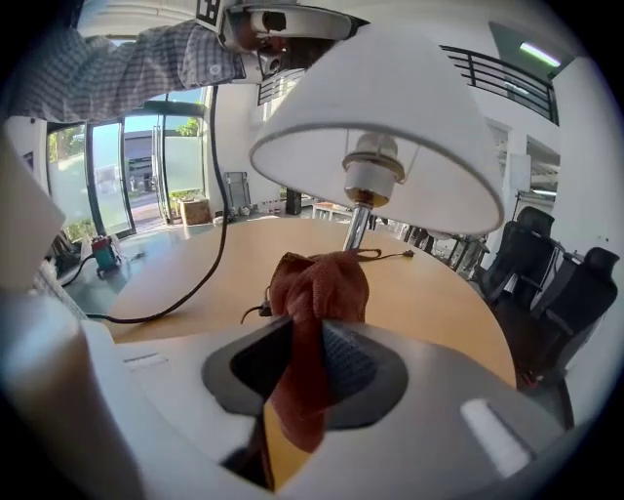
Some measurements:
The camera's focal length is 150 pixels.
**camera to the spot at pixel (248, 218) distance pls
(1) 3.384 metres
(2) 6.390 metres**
(1) 3.384 metres

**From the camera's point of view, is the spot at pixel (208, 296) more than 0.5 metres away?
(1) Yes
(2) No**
(2) No

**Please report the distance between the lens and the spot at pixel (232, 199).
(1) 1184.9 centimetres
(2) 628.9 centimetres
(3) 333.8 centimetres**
(3) 333.8 centimetres

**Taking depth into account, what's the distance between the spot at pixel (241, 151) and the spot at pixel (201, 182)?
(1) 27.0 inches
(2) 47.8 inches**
(2) 47.8 inches

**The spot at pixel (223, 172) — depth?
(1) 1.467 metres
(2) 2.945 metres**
(2) 2.945 metres

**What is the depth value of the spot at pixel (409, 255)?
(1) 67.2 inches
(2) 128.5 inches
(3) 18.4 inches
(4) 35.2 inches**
(3) 18.4 inches

